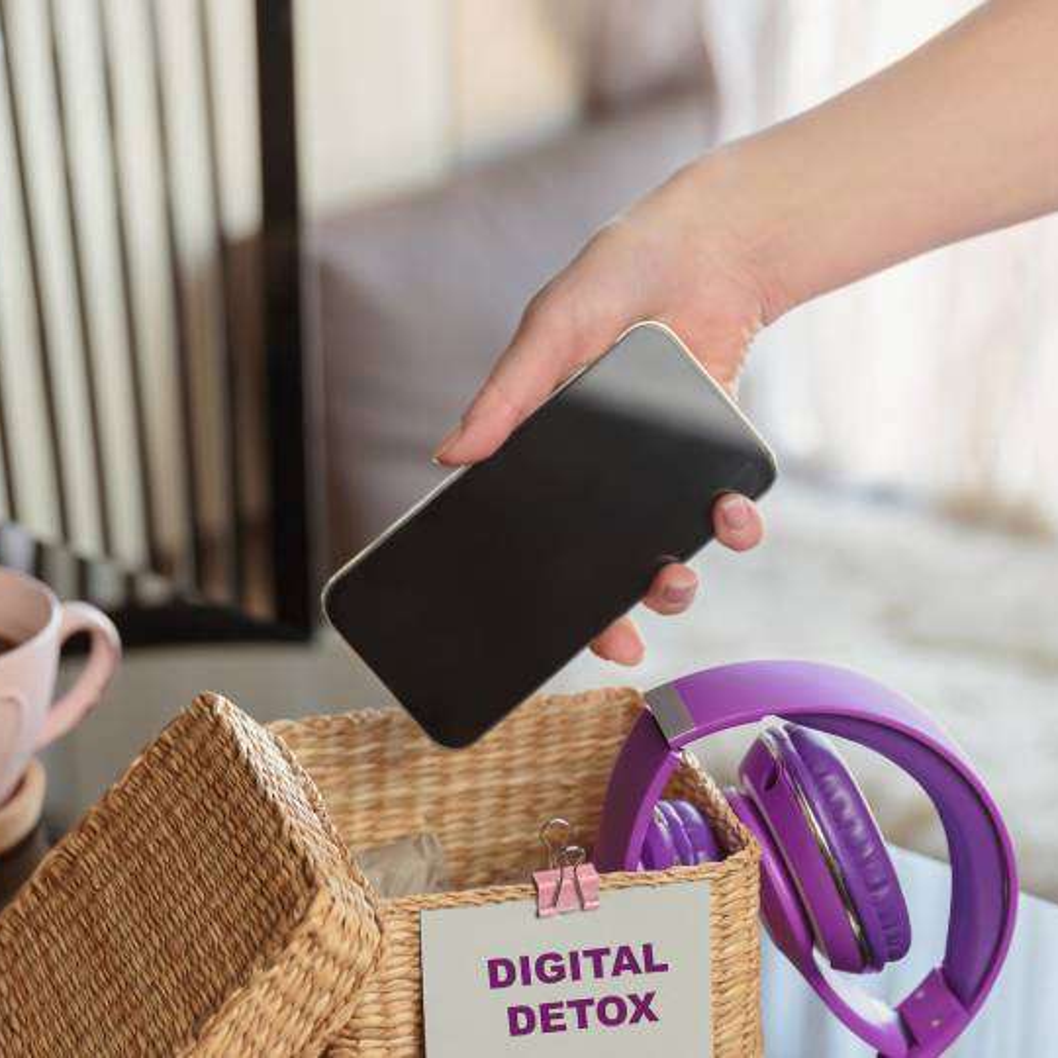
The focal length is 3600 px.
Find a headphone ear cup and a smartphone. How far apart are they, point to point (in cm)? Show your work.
Headphone ear cup: pixel (851, 839), depth ≈ 107.0 cm
Smartphone: pixel (549, 533), depth ≈ 114.9 cm
Offset across the image ≈ 12.6 cm
Depth offset = 114.9 - 107.0 = 7.9 cm
Distance = √(offset across the image² + depth offset²) = √(12.6² + 7.9²) = 14.9 cm
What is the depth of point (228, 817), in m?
1.05
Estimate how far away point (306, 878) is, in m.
1.02
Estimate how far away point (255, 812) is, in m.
1.05
